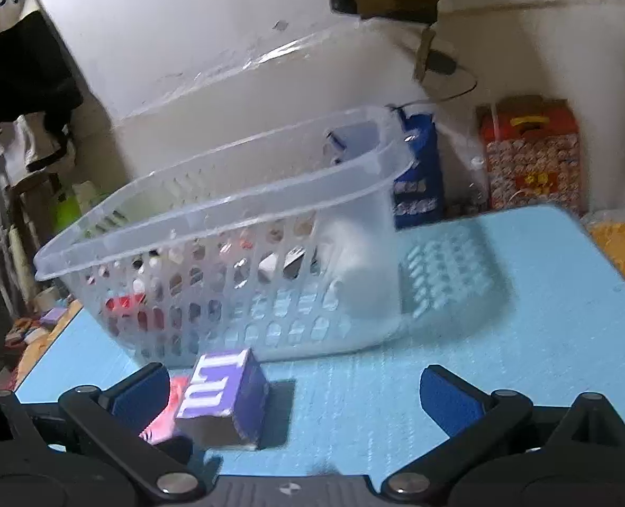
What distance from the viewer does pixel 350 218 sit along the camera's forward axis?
0.20m

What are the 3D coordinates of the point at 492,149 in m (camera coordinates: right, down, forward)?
(0.433, -0.254, 0.859)

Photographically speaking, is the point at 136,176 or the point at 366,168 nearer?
the point at 366,168

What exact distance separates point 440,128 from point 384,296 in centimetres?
79.9

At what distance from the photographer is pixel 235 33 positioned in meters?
0.89

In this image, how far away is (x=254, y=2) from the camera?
0.84 metres

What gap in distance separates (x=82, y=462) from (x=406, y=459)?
0.17 m

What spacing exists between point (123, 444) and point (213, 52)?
105.8 centimetres

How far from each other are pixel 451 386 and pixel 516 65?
3.134 feet

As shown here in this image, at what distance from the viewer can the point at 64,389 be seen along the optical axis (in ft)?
1.01

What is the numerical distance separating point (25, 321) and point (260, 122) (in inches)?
44.66

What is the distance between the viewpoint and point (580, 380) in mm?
175

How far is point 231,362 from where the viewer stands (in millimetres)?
222

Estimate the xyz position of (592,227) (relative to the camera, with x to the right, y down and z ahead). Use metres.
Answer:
(0.701, -0.074, 0.806)

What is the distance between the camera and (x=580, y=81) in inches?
29.49

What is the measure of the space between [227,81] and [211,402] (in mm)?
947

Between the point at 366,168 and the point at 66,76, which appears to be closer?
the point at 366,168

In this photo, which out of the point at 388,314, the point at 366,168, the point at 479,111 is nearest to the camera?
the point at 366,168

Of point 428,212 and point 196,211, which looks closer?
point 196,211

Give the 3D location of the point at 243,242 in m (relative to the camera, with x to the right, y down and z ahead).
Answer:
(-0.038, -0.006, 0.213)

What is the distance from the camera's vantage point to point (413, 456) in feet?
0.57

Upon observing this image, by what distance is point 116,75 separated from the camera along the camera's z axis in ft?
3.27

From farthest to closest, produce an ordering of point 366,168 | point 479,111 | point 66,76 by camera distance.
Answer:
point 66,76, point 479,111, point 366,168
